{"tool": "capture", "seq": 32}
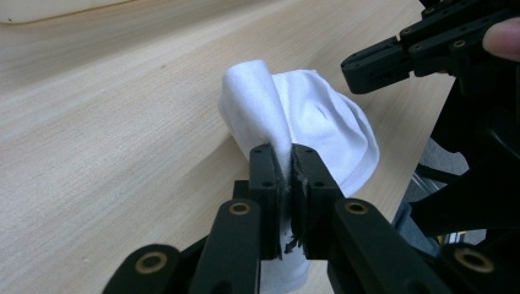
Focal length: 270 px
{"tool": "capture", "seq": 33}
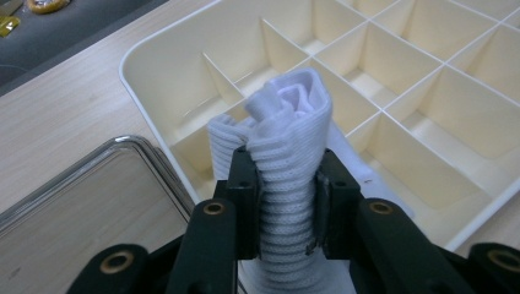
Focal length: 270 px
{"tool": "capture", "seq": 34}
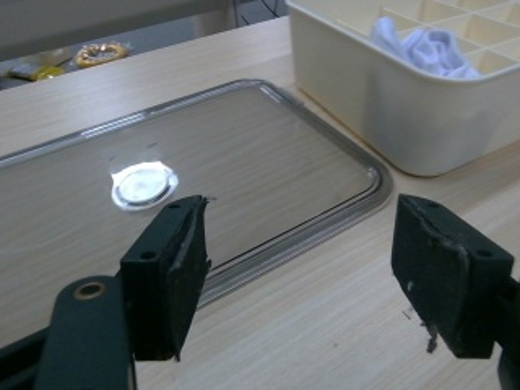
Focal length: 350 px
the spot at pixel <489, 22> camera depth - 30.6 centimeters
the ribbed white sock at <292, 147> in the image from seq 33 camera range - 8.5 centimeters
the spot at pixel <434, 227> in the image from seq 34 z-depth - 7.8 centimeters
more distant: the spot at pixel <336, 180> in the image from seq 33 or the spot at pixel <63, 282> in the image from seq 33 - the spot at pixel <63, 282> in the image from seq 33
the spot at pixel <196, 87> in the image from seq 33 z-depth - 22.2 centimeters
